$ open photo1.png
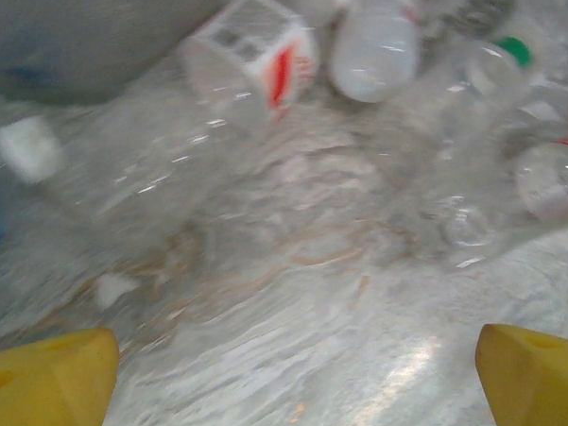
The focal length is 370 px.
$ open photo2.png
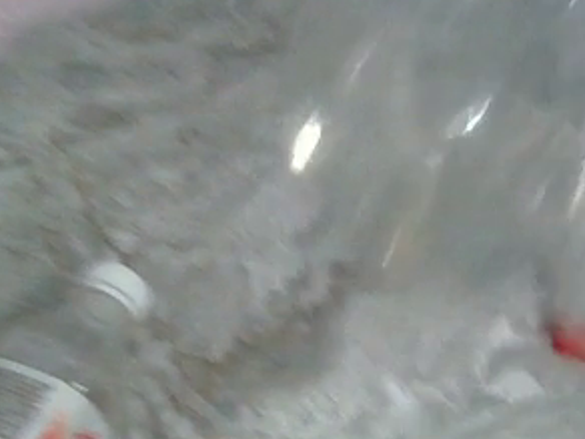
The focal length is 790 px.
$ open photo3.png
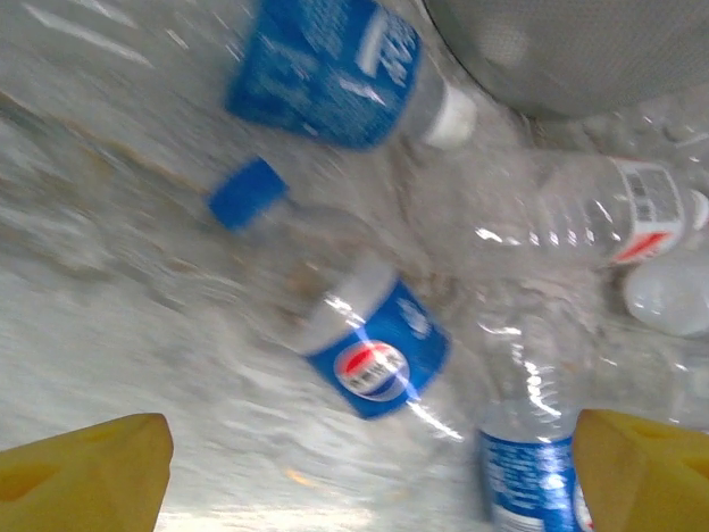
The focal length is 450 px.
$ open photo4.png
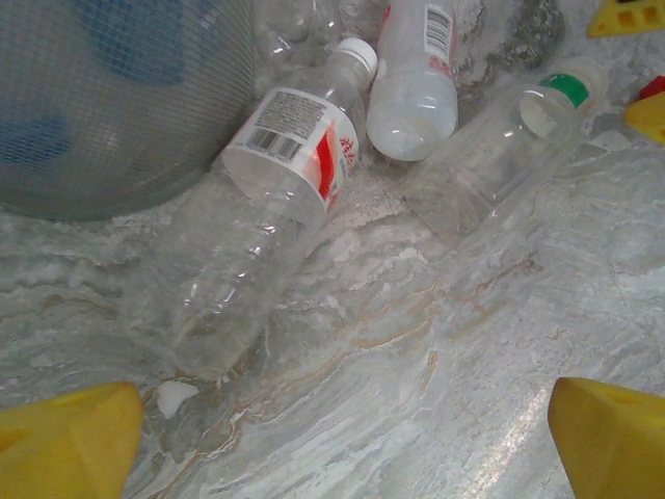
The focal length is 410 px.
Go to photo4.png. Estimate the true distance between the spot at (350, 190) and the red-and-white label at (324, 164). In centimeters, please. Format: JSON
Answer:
{"result_cm": 6.1}
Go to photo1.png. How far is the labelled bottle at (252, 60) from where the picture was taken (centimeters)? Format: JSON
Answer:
{"result_cm": 19.5}
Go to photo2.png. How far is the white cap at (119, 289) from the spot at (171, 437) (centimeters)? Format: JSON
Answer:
{"result_cm": 7.1}
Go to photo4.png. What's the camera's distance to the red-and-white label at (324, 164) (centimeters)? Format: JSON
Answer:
{"result_cm": 22.0}
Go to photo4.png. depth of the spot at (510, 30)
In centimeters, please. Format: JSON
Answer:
{"result_cm": 34.5}
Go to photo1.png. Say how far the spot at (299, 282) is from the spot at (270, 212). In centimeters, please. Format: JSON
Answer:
{"result_cm": 4.9}
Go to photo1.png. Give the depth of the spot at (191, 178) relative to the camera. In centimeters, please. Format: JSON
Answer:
{"result_cm": 23.6}
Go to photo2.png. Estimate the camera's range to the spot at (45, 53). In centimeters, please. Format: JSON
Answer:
{"result_cm": 49.0}
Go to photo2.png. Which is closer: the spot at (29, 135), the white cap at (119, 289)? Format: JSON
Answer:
{"result": "white cap at (119, 289)"}
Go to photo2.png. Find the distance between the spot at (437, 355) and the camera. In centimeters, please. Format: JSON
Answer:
{"result_cm": 41.5}
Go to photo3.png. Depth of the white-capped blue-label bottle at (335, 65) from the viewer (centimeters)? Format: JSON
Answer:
{"result_cm": 17.1}
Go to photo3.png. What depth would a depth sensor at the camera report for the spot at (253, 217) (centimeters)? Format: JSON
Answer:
{"result_cm": 17.3}
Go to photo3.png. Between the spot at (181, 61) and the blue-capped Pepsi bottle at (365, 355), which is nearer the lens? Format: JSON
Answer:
{"result": "blue-capped Pepsi bottle at (365, 355)"}
